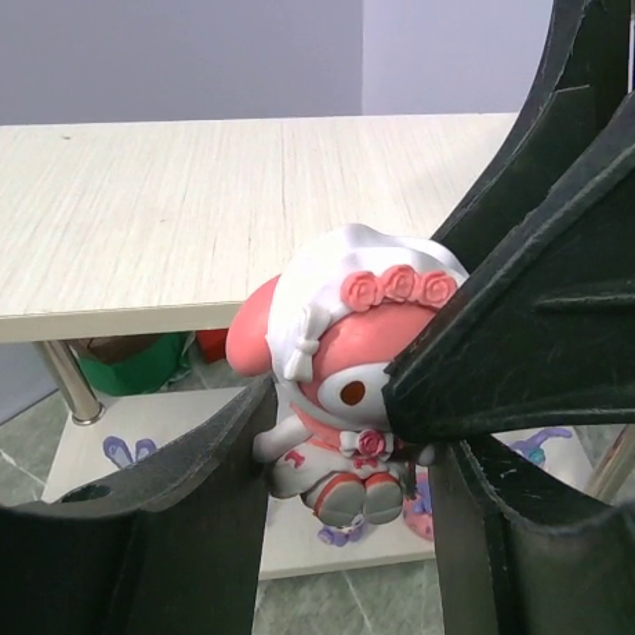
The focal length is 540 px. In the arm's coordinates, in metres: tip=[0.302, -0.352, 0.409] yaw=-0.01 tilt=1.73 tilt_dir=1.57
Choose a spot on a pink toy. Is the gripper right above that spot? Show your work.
Pink toy: pixel (358, 294)
Where the gripper would land: (355, 397)
Error right in the picture ~ 0.001 m
Error up in the picture ~ -0.022 m, after correcting for the viewing angle (in raw pixels, the point is above the landing spot)
Picture right, in the arm's axes = (cos(yaw), sin(yaw)) = (cos(-0.01), sin(-0.01)) = (1.000, -0.010)
Picture up, in the arm's axes = (-sin(yaw), cos(yaw)) = (0.010, 1.000)
Move = error right * picture right + error up * picture up = 0.001 * (1.000, -0.010) + (-0.022) * (0.010, 1.000) = (0.001, -0.022) m
Target = tip + move = (0.302, -0.352) + (0.001, -0.022) = (0.303, -0.374) m
Length of the move = sqrt(0.001**2 + (-0.022)**2) = 0.022 m
Lined up (within 0.02 m)? 0.022 >= 0.02, so no
